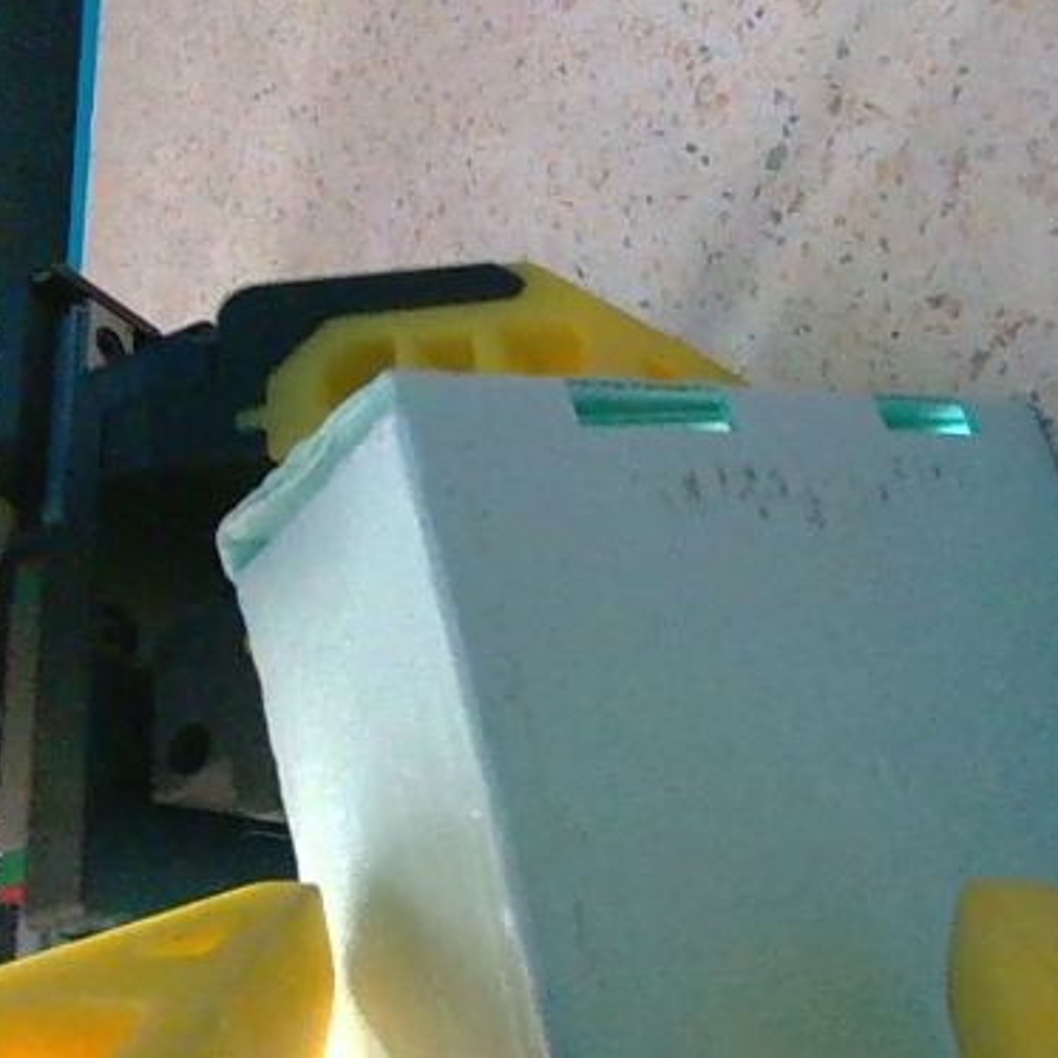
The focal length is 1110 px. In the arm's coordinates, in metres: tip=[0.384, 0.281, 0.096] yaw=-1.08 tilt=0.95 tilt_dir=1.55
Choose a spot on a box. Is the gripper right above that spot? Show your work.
Box: pixel (761, 685)
Spot straight below the gripper: (639, 937)
Gap right in the image: about -0.002 m
Gap up in the image: about 0.019 m
Image right, in the arm's axes = (cos(yaw), sin(yaw)) = (cos(-1.08), sin(-1.08)) = (0.471, -0.882)
Image up, in the arm's axes = (-sin(yaw), cos(yaw)) = (0.882, 0.471)
Move = gap right * image right + gap up * image up = -0.002 * (0.471, -0.882) + 0.019 * (0.882, 0.471) = (0.016, 0.011) m
Goal = tip + move = (0.384, 0.281) + (0.016, 0.011) = (0.400, 0.292) m
Length of the move = sqrt(0.016^2 + 0.011^2) = 0.019 m
Lined up (within 0.02 m)? 0.019 < 0.02, so yes
